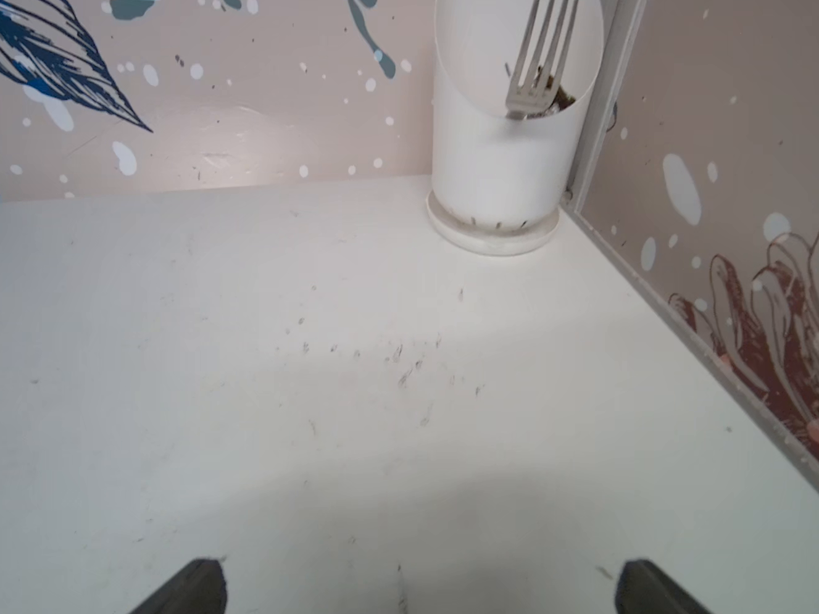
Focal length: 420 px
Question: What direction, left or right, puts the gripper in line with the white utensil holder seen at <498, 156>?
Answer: right

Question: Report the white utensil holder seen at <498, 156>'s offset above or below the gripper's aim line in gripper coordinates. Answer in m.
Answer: up by 0.067 m

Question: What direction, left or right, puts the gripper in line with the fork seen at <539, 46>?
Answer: right

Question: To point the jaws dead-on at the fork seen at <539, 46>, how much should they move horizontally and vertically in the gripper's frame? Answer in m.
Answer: right by 0.079 m, then up by 0.130 m

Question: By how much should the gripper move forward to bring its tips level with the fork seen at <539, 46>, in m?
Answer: roughly 0.270 m

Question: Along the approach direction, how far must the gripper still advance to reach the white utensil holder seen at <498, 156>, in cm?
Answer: roughly 25.6 cm

